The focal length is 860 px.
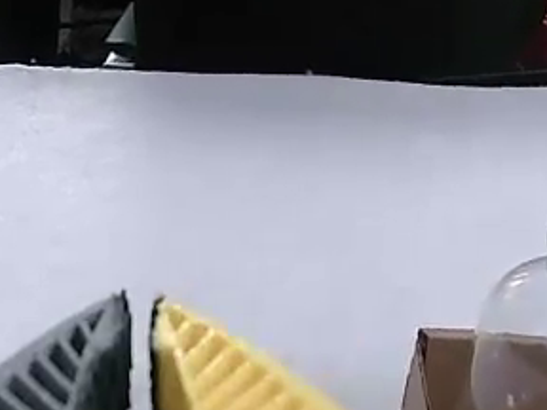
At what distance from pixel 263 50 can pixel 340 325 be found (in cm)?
43.1

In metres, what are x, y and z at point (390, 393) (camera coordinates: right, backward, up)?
(0.050, -0.383, -0.081)

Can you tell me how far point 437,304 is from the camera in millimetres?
428

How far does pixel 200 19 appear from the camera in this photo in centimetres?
77.1

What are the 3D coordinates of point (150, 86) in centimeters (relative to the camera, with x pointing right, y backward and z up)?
(-8.5, -58.9, 8.3)

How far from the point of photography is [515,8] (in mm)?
755

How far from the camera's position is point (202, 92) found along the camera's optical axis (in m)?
0.586

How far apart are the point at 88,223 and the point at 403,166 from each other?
0.190m

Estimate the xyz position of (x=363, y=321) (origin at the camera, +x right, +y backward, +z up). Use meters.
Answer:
(0.042, -0.416, -0.055)

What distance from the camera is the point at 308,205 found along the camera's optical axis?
1.592 feet

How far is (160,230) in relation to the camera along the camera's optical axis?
465mm

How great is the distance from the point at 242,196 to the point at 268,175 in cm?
2.6

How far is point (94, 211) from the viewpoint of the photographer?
47.4cm

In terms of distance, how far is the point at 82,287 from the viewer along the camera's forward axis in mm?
424

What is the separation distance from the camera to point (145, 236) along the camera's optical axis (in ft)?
1.509

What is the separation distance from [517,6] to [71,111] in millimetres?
412

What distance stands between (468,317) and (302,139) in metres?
0.170
